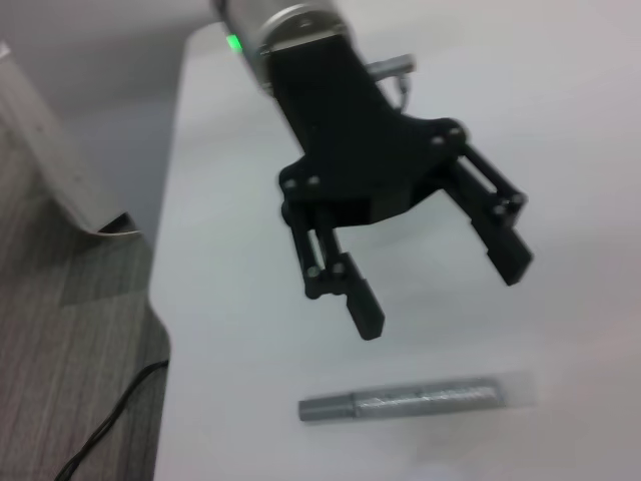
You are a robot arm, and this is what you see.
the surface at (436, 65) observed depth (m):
0.554
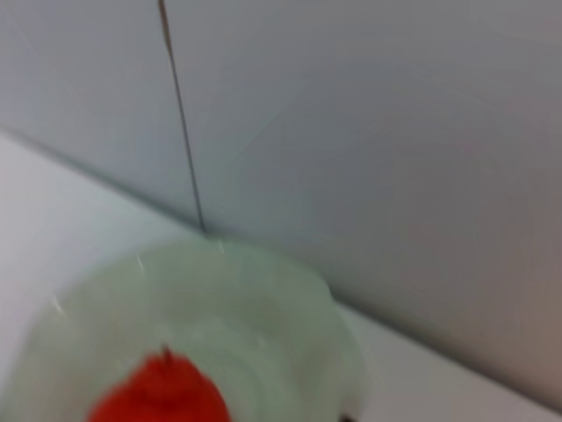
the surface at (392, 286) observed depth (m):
0.401
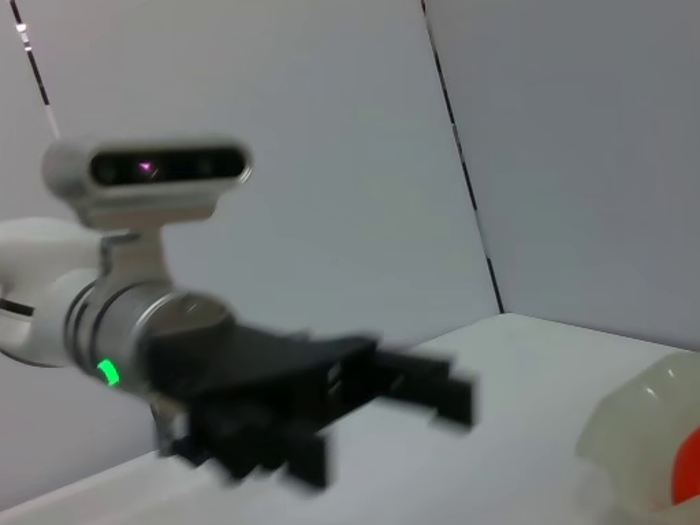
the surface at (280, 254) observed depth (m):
0.894
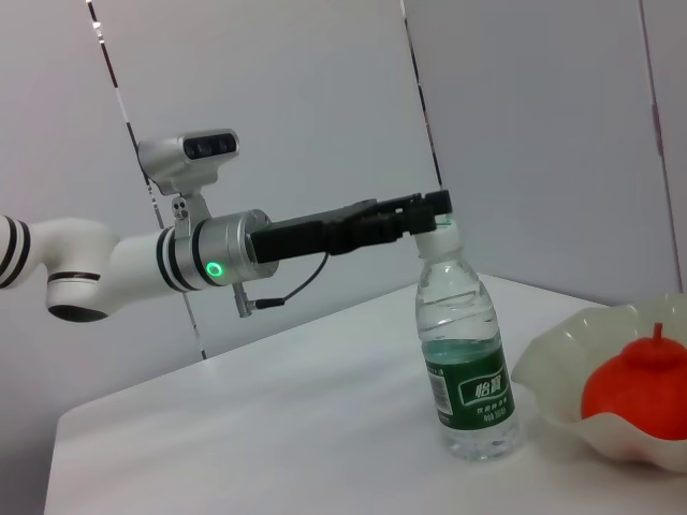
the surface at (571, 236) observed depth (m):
0.751
